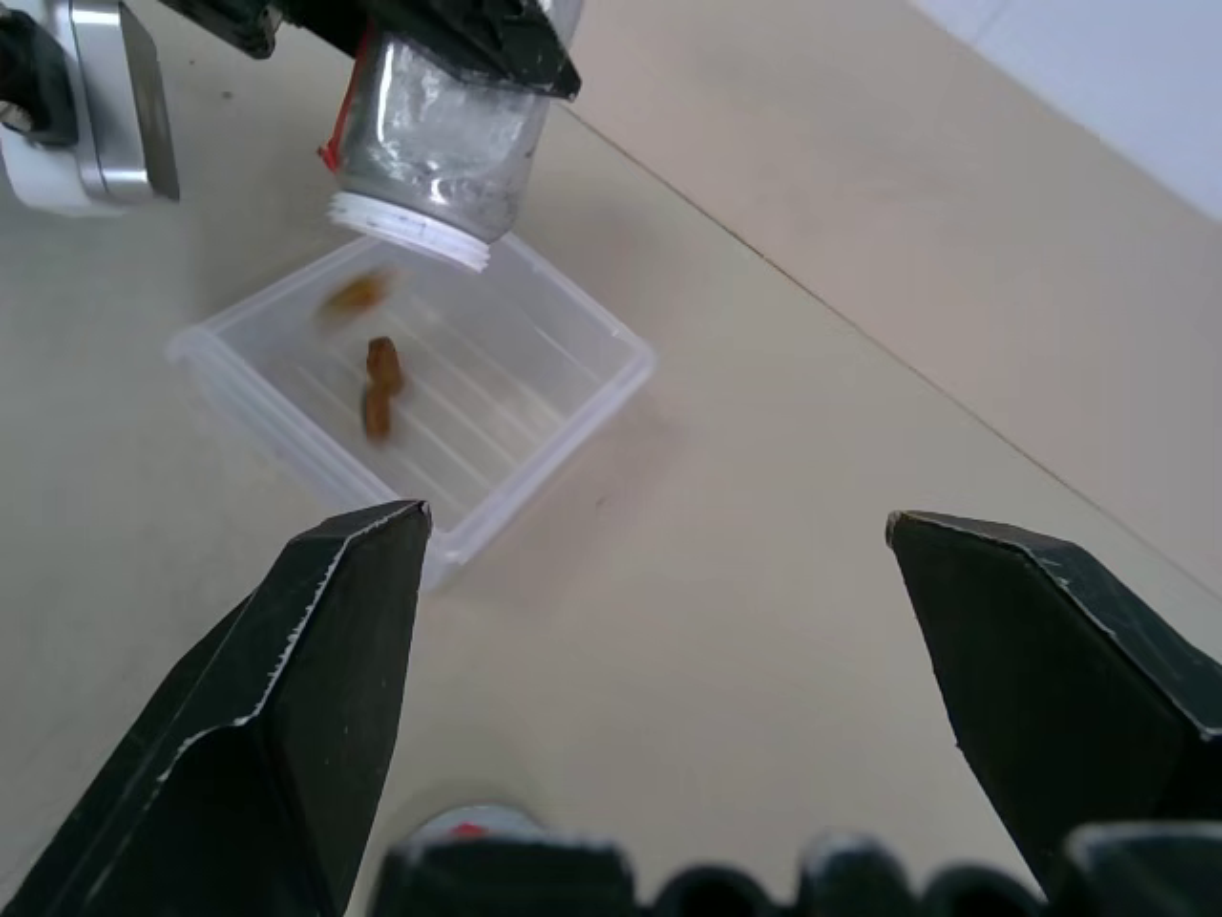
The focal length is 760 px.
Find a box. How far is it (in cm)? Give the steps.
Pixel: (573, 413)
Edges: (315, 262), (543, 484)
Apparent span = sqrt((543 - 315)^2 + (484 - 262)^2) = 318 px
True span ≈ 10.9 cm
Distance = focal length * true span / apparent span = 760 * 10.9 / 318 = 26.1 cm
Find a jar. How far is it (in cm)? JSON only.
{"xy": [436, 130], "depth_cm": 18.6}
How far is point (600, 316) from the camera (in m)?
0.292
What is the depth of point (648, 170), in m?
0.384
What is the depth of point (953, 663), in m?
0.087
